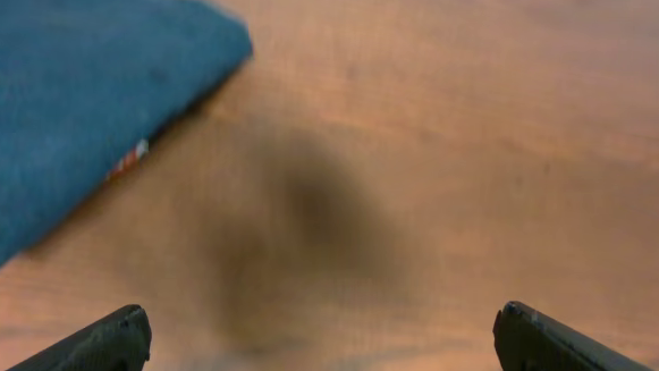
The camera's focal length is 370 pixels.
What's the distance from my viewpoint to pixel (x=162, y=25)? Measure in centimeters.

28.9 cm

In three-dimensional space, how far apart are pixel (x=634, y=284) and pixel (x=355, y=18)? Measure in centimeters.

36.4 cm

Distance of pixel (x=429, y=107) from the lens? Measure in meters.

0.365 m

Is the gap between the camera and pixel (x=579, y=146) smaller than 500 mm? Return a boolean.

true

